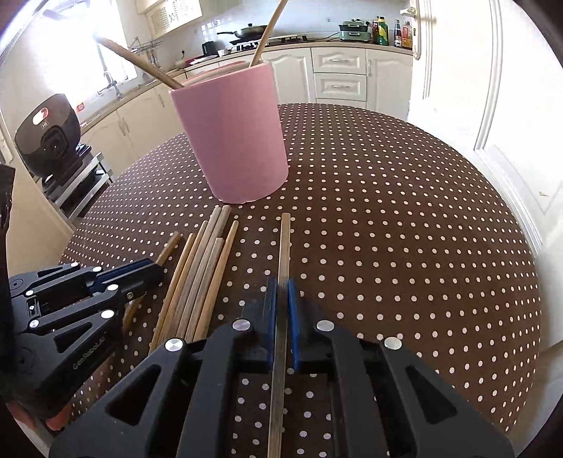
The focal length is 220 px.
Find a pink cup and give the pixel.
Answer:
[232, 134]

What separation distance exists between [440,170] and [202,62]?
84.75 inches

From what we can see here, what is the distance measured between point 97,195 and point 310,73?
5.110 ft

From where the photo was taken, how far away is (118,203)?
0.229 m

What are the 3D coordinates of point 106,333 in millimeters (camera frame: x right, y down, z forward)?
(-79, 46, 66)

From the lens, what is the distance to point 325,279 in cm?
13.3

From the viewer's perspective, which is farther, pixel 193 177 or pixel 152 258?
pixel 193 177

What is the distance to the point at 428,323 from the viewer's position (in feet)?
0.333

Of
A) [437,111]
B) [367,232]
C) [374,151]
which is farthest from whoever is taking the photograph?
[437,111]

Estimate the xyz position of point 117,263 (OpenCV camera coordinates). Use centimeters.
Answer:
(-15.7, 3.1, 16.4)

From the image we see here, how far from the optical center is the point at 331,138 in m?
0.241

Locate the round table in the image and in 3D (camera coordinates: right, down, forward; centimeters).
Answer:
(386, 211), at (8.4, -1.5, 16.0)

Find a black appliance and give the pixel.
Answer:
(49,137)

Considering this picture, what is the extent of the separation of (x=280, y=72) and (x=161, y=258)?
1.737 metres

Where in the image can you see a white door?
(492, 106)

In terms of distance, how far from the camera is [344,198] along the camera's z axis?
0.175 meters

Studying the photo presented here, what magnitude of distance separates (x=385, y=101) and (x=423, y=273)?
5.513 ft

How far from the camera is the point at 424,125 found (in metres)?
0.503

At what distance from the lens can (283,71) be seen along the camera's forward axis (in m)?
1.350

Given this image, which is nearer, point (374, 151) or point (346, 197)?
point (346, 197)

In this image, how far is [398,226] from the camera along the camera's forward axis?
0.490ft
